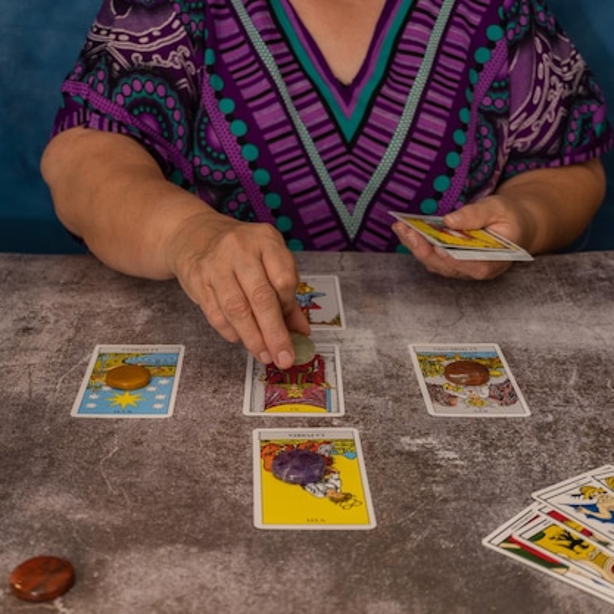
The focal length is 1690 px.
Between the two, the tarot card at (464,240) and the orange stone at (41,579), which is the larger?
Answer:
The tarot card.
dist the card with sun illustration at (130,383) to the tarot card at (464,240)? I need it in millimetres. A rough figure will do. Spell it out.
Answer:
Three hundred two millimetres.
